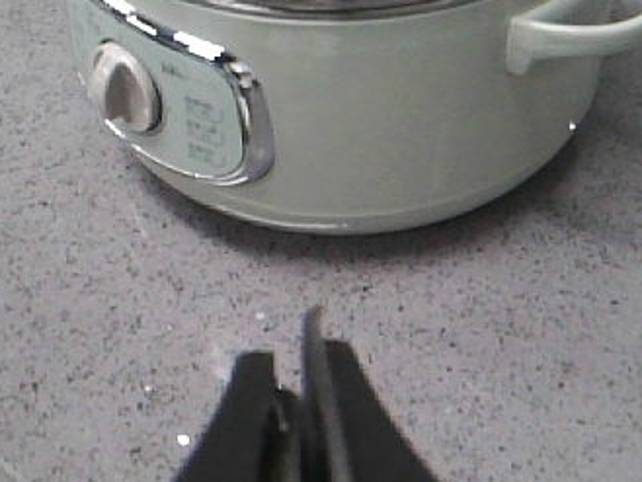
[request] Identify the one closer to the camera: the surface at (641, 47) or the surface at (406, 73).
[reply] the surface at (406, 73)
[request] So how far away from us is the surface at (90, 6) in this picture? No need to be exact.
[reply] 38 cm
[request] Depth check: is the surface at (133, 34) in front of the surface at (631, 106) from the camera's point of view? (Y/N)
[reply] Y
